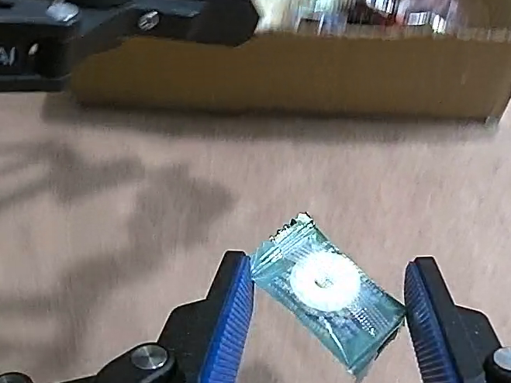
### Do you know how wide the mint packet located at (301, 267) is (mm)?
20 millimeters.

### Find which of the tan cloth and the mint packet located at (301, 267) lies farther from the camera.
The tan cloth.

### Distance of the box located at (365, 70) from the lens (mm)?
231 millimeters.

